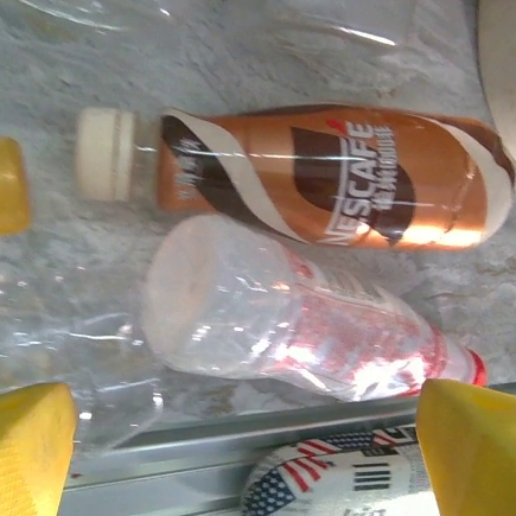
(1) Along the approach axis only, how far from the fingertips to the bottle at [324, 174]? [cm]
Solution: approximately 8.4 centimeters
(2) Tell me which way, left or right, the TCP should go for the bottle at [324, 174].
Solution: right
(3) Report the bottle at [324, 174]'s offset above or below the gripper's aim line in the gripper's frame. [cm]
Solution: up 2.0 centimeters
